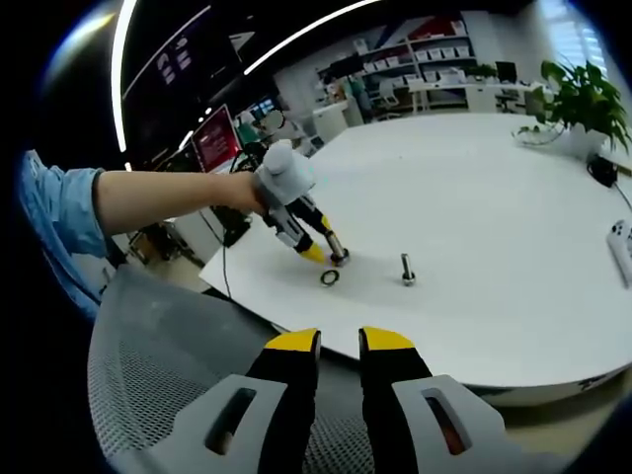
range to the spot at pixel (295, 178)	0.24 m
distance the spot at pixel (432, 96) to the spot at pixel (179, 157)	6.27 m
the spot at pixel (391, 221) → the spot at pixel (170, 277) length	3.85 m
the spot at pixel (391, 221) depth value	0.41 m
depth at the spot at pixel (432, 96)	3.74 m
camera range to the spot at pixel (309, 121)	3.95 m
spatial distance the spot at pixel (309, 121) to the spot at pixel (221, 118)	3.82 m
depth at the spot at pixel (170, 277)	2.81 m
